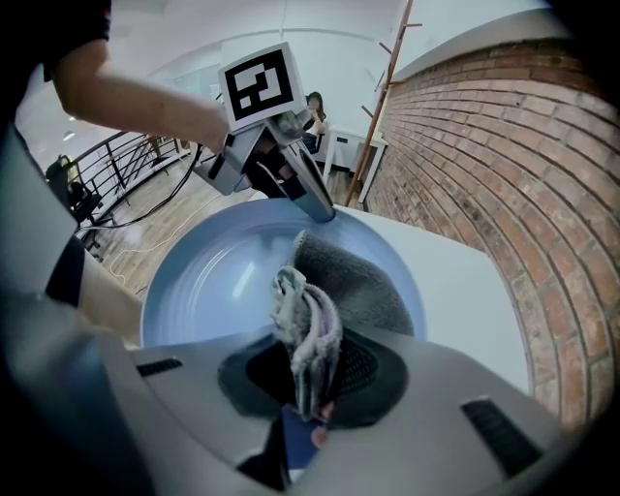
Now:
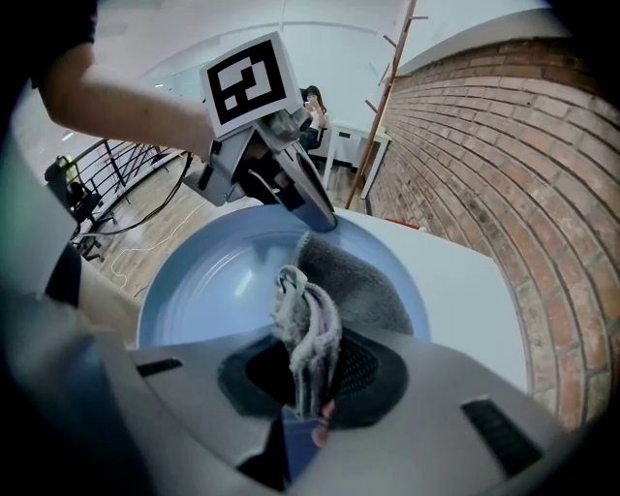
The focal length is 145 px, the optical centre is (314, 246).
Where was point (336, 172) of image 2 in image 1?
[334, 177]
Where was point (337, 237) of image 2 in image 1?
[334, 228]
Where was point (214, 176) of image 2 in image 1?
[225, 167]
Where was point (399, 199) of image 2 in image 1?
[395, 201]
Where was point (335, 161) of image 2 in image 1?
[333, 166]
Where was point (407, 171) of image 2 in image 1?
[403, 175]
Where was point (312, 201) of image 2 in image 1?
[313, 192]
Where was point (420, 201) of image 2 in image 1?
[416, 203]
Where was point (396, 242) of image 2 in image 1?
[390, 235]
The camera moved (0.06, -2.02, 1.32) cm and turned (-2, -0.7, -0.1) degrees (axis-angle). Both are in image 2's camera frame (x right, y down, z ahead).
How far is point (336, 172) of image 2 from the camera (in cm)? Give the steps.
Match in image 1: (334, 177)
Lens distortion: small
Without the rotation = (334, 177) rotated by (2, 0.7, 0.1) degrees = (336, 171)
Shift in y = 171 - 172 = -1 px, too small to triangulate
Depth by eye ≈ 210.3 cm
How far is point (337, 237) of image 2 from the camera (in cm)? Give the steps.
Match in image 1: (334, 228)
Lens distortion: small
Without the rotation = (334, 228) rotated by (2, 0.7, 0.1) degrees = (336, 223)
Shift in y = 223 - 237 = -14 px
Pixels from centre = 223 - 246 = -23 px
Depth = (focal length × move down - pixels from centre × move ahead) / shift = (145 × (-2.02) - (-23) × 1.32) / (-14) = (-292.9 - (-30.36)) / (-14) = -262.54 / (-14) = 18.8 cm
